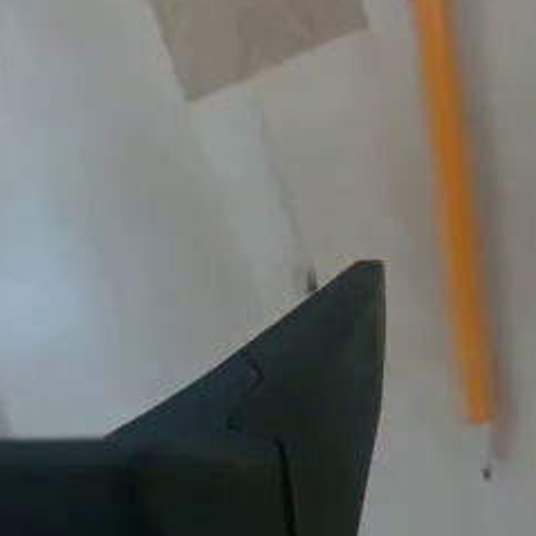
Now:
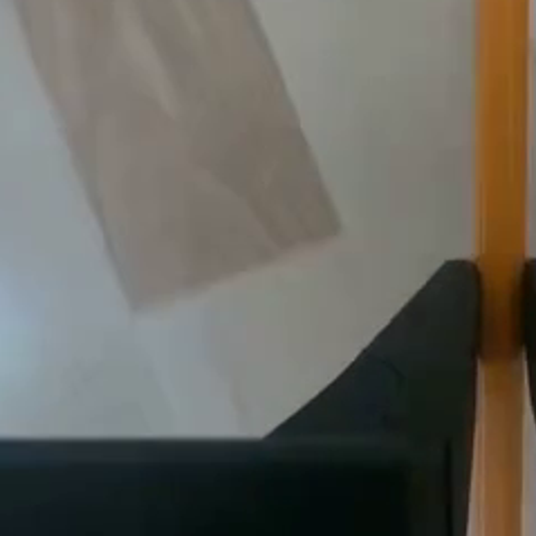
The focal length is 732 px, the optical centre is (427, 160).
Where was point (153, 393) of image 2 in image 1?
[203, 169]
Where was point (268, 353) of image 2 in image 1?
[303, 129]
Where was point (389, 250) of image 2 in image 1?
[408, 36]
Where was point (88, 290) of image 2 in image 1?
[149, 81]
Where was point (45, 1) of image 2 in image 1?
out of view
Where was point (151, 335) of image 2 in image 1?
[203, 118]
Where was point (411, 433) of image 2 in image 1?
on the gripper
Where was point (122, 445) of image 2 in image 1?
on the gripper
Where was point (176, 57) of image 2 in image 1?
out of view
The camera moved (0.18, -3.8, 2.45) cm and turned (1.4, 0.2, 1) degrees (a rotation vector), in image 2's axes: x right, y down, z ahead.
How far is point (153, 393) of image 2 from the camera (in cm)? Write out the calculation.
In image 1: (203, 169)
Lens distortion: small
With the camera's turn undone = (203, 169) rotated by (-1.4, -0.2, -1) degrees = (200, 191)
Disparity in y = 191 - 393 = -202 px
Pixels from centre = 191 - 160 = 31 px
Depth = (focal length · move down - pixels from centre · move ahead) / disparity = (732 · (-3.8) - 31 · 2.45) / (-202) = (-2781.6 - 75.95) / (-202) = -2857.55 / (-202) = 14.1 cm
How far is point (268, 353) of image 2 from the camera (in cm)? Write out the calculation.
In image 1: (303, 129)
Lens distortion: small
With the camera's turn undone = (303, 129) rotated by (-1.4, -0.2, -1) degrees = (300, 149)
Disparity in y = 149 - 353 = -204 px
Pixels from centre = 149 - 160 = -11 px
Depth = (focal length · move down - pixels from centre · move ahead) / disparity = (732 · (-3.8) - (-11) · 2.45) / (-204) = (-2781.6 - (-26.95)) / (-204) = -2754.65 / (-204) = 13.5 cm
